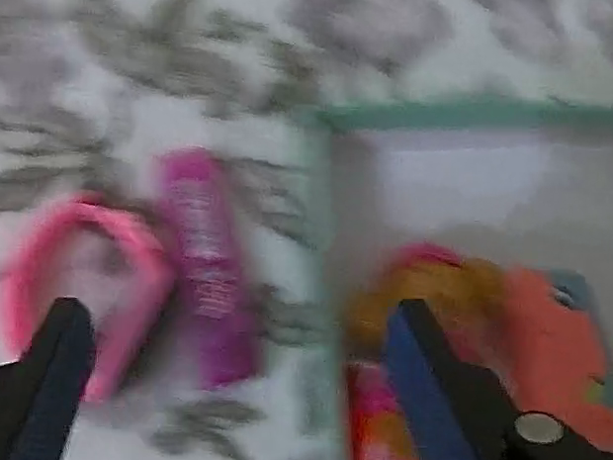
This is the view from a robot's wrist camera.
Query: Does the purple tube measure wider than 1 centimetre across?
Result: Yes.
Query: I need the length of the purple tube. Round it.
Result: 8 centimetres.
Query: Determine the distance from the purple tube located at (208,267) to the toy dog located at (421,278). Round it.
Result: 7 centimetres.
